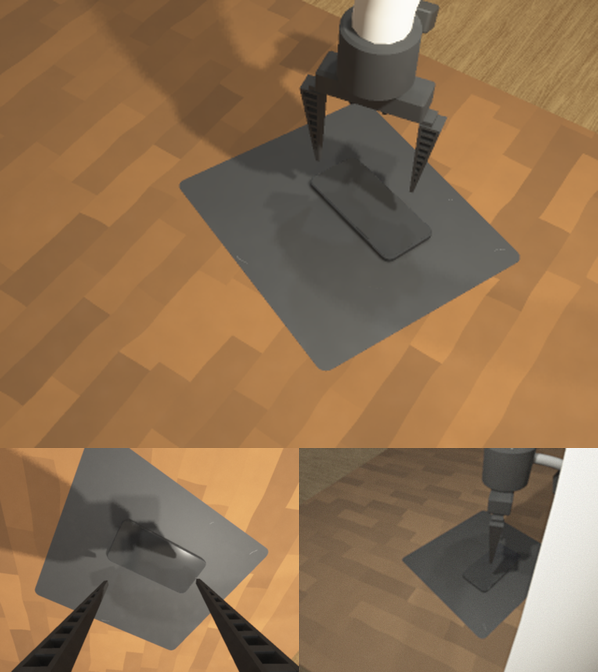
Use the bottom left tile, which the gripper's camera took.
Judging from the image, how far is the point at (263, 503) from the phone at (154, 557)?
roughly 163 mm
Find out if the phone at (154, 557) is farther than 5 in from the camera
yep
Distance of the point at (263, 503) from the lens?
roughly 184 mm
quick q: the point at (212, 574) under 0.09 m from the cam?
nope
